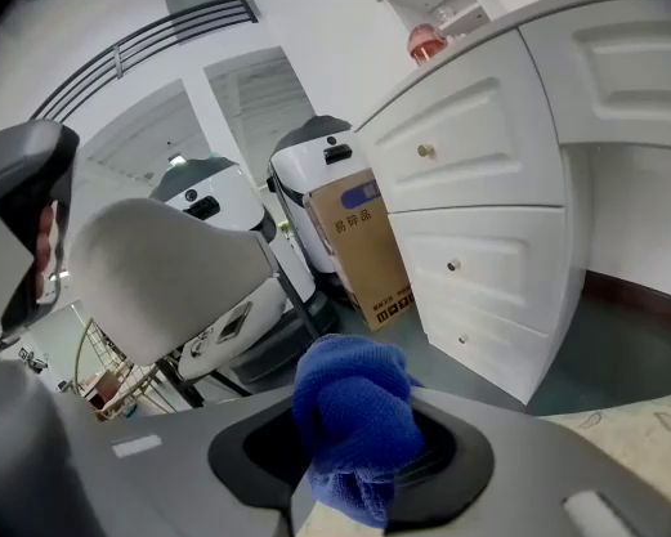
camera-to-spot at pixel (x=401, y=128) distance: 30.9 centimeters.
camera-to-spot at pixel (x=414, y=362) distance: 63.3 centimeters.
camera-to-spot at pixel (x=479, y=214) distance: 26.0 centimeters.
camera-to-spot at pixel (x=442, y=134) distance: 24.8 centimeters.
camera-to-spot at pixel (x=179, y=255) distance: 29.1 centimeters.
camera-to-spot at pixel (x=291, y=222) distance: 130.5 centimeters.
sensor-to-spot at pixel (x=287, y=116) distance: 299.8 centimeters.
